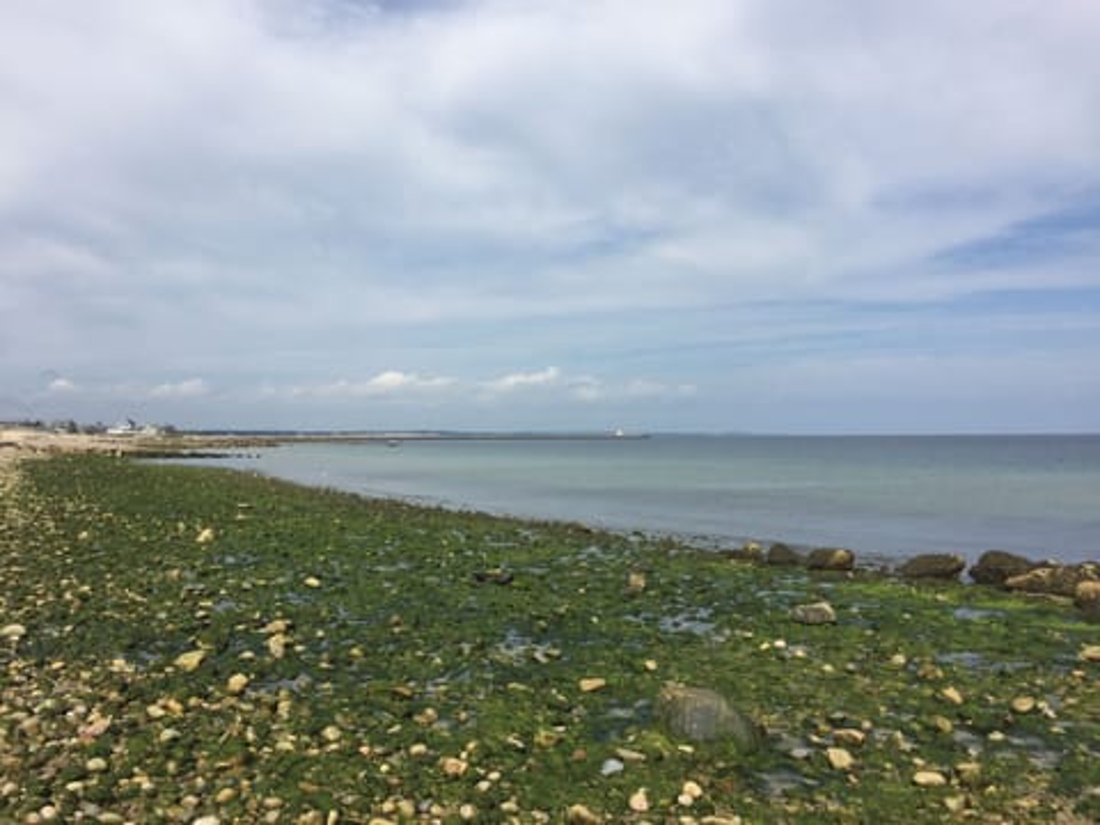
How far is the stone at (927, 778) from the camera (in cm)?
802.3
